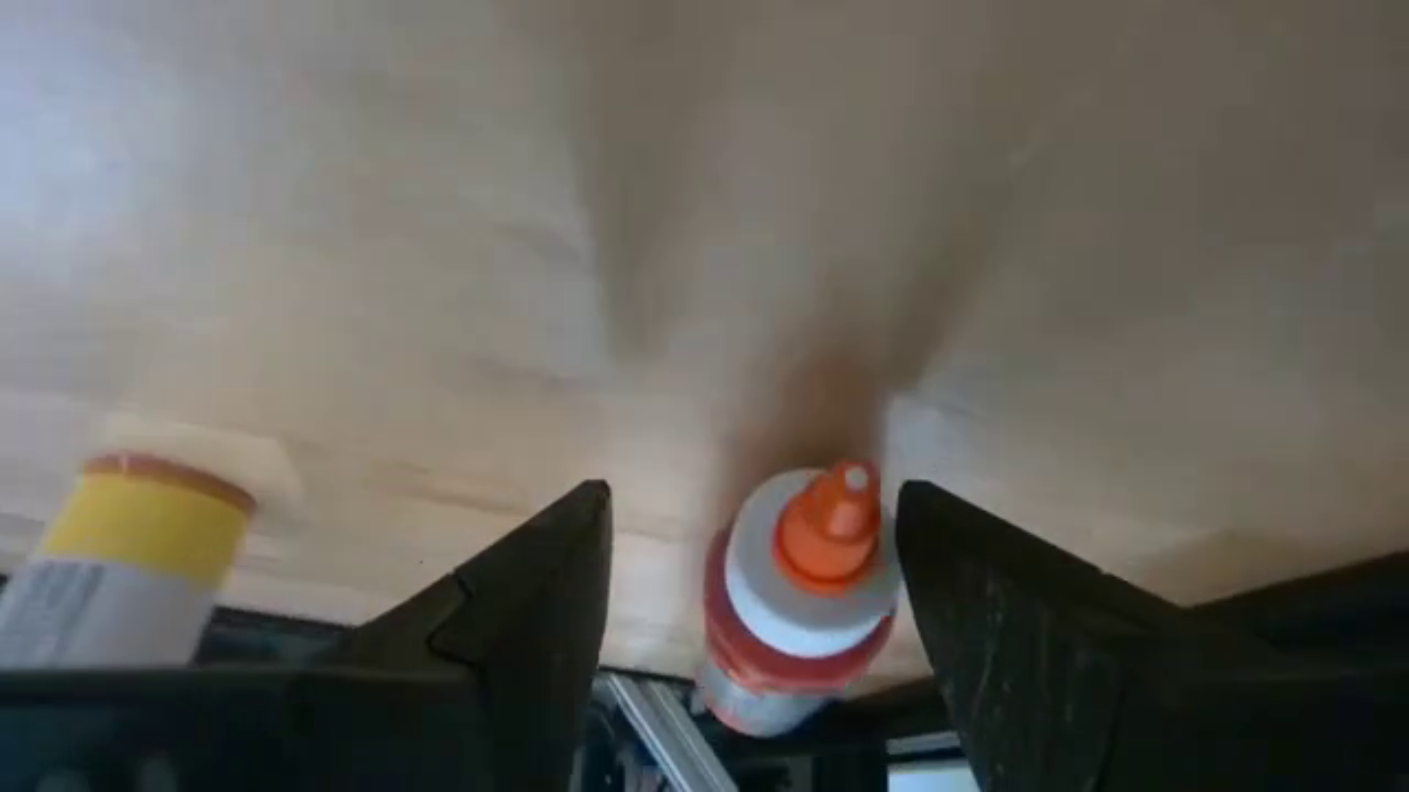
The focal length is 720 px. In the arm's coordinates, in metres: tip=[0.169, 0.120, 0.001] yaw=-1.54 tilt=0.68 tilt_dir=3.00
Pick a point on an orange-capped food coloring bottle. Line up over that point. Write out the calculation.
Orange-capped food coloring bottle: at (798, 599)
Where the gripper would land: (773, 516)
Offset right in the picture ≈ 0.004 m
Offset up in the picture ≈ 0.000 m
Picture right, in the arm's axes = (cos(yaw), sin(yaw)) = (cos(-1.54), sin(-1.54)) = (0.031, -1.000)
Picture up, in the arm's axes = (-sin(yaw), cos(yaw)) = (1.000, 0.031)
Move = offset right × picture right + offset up × picture up = 0.004 × (0.031, -1.000) + 0.000 × (1.000, 0.031) = (0.000, -0.004) m
Goal = tip + move = (0.169, 0.120) + (0.000, -0.004) = (0.169, 0.116) m
Length of the move = √(0.000² + (-0.004)²) = 0.004 m
Lined up already (within 0.02 m)? 0.004 < 0.02, so yes
